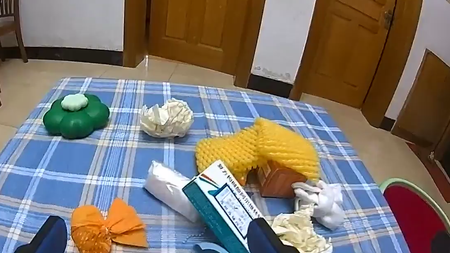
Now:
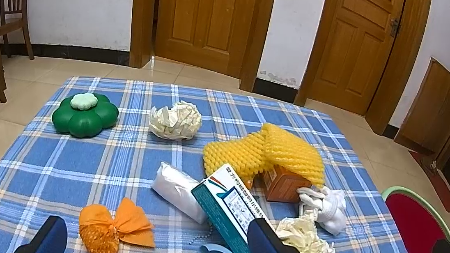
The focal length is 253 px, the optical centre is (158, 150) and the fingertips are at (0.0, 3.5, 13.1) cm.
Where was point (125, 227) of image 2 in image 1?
[117, 227]
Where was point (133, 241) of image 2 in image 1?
[125, 242]
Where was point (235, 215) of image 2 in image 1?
[228, 213]
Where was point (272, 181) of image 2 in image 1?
[266, 176]
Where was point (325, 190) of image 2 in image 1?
[321, 184]
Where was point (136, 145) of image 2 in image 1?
[128, 144]
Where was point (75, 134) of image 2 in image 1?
[66, 136]
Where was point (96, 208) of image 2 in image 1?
[87, 208]
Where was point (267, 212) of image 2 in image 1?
[261, 208]
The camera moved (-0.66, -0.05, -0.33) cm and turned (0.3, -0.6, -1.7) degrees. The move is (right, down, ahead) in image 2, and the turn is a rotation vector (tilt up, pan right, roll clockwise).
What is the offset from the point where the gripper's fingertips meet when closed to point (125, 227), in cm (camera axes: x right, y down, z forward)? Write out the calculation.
Match in image 1: (117, 227)
Lens distortion: small
Without the rotation = (117, 227) rotated by (-0.3, 0.6, 1.7) degrees = (117, 227)
Disparity in x = 117 − 125 = -8 px, too small to triangulate
Depth ≈ 21.9 cm
Right of the camera ≈ -3.0 cm
Down from the camera ≈ 6.9 cm
From the fingertips = (right, down, depth) − fingertips = (-3.0, 6.9, 21.9) − (0.0, 3.5, 13.1) = (-3.0, 3.4, 8.8) cm
Between the fingers? no
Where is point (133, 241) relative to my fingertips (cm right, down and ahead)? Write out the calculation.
Match in image 1: (125, 242)
Lens distortion: small
Without the rotation = (125, 242) rotated by (-0.3, 0.6, 1.7) degrees = (125, 242)
Disparity in x = 125 − 133 = -8 px, too small to triangulate
Depth ≈ 21.7 cm
Right of the camera ≈ -2.3 cm
Down from the camera ≈ 8.2 cm
From the fingertips = (right, down, depth) − fingertips = (-2.3, 8.2, 21.7) − (0.0, 3.5, 13.1) = (-2.3, 4.7, 8.6) cm
Between the fingers? no
